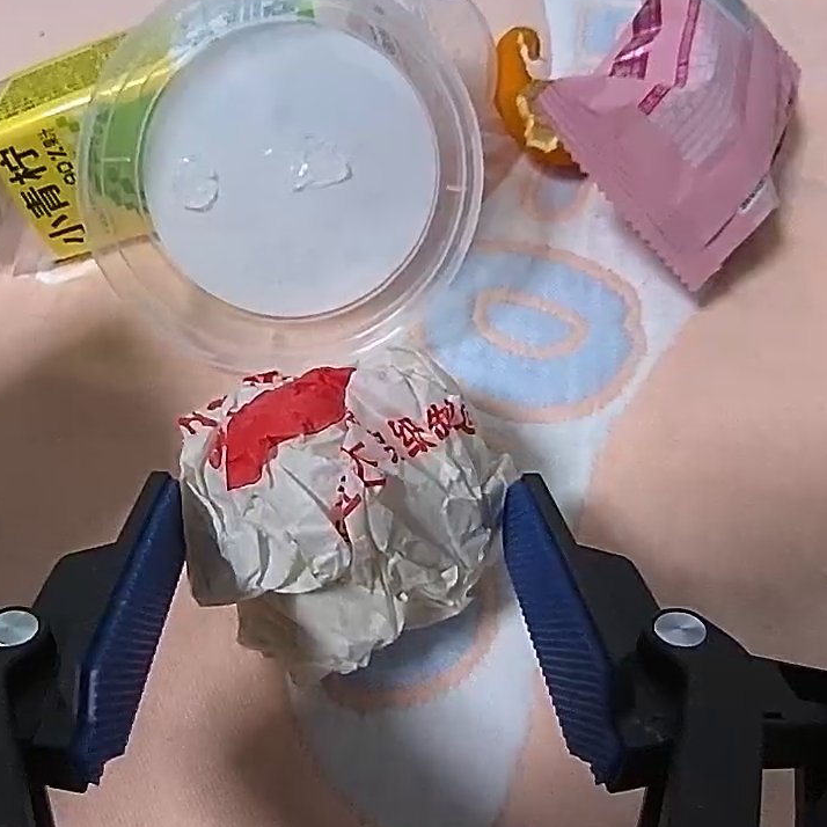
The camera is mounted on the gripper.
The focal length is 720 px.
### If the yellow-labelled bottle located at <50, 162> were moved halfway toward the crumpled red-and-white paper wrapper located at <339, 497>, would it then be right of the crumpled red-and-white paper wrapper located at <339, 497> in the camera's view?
no

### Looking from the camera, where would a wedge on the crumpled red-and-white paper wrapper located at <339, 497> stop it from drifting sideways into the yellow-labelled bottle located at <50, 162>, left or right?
left

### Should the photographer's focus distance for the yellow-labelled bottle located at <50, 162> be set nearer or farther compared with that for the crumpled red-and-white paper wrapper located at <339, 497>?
farther

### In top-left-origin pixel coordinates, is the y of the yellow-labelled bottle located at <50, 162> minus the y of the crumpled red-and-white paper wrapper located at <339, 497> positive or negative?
negative

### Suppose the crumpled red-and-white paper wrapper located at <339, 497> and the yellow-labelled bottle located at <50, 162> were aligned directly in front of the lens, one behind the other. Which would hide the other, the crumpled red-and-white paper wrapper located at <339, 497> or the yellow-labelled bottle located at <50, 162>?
the crumpled red-and-white paper wrapper

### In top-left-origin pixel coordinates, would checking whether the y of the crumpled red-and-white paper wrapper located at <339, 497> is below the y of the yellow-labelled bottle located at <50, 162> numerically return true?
no

